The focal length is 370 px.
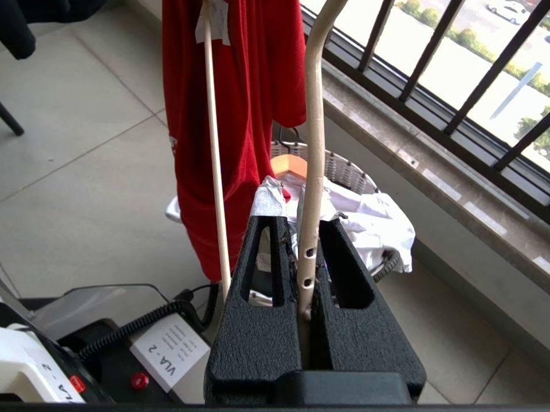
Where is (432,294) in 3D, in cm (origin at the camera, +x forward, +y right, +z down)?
(98.0, 40.6, 23.0)

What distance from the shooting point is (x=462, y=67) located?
2.530 feet

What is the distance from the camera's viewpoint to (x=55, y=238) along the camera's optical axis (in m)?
0.96

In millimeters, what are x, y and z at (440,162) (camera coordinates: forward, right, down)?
(851, 371, -97)

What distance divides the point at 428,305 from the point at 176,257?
2.167 feet

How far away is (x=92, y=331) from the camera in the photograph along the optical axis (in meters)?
0.63

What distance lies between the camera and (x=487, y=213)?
797 millimetres

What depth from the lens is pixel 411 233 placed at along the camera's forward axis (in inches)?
26.05

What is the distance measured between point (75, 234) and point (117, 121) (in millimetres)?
400

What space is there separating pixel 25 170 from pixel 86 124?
0.23 metres

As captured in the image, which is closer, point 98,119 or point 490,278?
point 490,278

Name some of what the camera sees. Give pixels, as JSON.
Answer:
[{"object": "garment", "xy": [235, 114]}]

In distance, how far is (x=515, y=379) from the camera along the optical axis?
897mm

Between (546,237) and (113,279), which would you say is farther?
(113,279)

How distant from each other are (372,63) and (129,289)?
0.74 m

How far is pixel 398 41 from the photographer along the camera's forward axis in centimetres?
84.1

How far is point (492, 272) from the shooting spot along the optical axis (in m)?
0.85
